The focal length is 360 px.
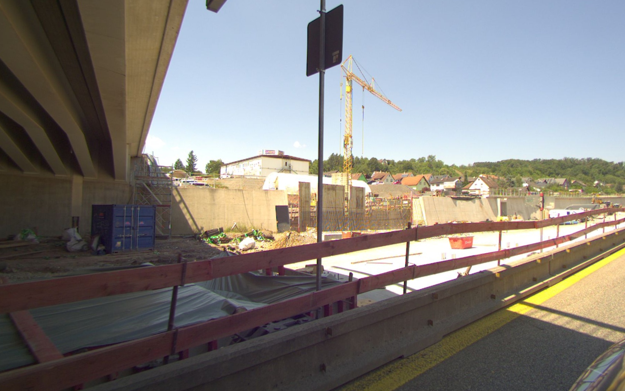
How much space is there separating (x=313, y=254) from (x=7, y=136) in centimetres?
1683

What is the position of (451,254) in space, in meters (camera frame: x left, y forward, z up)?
(-4.50, 11.88, -1.85)

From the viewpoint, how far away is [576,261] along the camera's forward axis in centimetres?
718

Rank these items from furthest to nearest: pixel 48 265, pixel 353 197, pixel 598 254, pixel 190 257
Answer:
1. pixel 353 197
2. pixel 190 257
3. pixel 48 265
4. pixel 598 254

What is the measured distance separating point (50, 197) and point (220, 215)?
39.0 ft

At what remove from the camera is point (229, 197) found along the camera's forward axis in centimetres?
3143

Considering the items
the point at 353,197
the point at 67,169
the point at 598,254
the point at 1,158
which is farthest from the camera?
the point at 353,197

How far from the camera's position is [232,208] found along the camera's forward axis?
3132cm

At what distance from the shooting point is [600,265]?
748 cm

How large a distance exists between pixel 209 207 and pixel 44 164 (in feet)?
38.2

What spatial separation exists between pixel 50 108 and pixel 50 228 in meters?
14.9

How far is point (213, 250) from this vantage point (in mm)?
21962

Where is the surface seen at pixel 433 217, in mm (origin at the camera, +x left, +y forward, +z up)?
(-16332, 49299, -2901)

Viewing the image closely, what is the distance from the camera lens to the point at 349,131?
62456 mm

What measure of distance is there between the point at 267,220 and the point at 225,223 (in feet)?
12.5

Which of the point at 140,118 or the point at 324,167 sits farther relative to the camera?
the point at 140,118

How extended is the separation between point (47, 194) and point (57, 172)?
5.38 feet

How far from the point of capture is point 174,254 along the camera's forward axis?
19.8m

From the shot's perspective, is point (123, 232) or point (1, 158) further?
point (1, 158)

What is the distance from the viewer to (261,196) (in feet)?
107

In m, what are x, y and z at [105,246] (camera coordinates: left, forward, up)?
(11.42, 19.94, -2.69)

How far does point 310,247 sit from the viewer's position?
70.7ft

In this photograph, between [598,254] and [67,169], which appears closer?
[598,254]
